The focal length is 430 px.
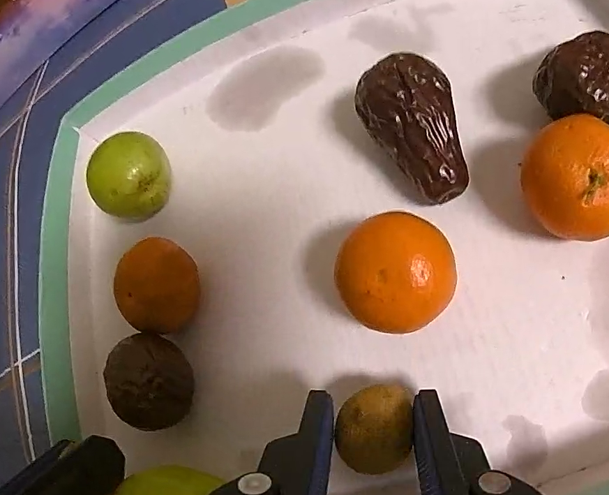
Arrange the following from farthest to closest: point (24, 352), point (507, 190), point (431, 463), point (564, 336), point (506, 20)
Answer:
point (24, 352) > point (506, 20) > point (507, 190) > point (564, 336) > point (431, 463)

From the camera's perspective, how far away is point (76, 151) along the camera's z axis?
21.3cm

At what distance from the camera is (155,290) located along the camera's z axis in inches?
5.64

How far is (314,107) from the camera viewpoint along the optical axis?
0.18 metres

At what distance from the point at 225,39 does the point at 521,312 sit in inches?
7.17

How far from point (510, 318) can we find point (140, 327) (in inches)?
5.08

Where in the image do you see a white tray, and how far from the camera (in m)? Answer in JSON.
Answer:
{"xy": [510, 302], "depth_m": 0.123}

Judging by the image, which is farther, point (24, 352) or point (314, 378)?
point (24, 352)

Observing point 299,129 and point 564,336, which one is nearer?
point 564,336

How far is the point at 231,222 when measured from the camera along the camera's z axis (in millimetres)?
172

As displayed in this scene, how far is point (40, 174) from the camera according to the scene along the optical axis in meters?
0.25

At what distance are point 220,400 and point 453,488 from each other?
0.10m

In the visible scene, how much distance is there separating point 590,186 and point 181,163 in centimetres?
16.8

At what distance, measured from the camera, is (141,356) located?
13.5cm

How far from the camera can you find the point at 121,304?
0.15 m

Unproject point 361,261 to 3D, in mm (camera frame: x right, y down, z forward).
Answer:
(15, 4, 116)

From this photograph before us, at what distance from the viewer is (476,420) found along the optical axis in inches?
4.54

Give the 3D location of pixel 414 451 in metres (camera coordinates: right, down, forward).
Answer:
(0.030, 0.057, 0.108)
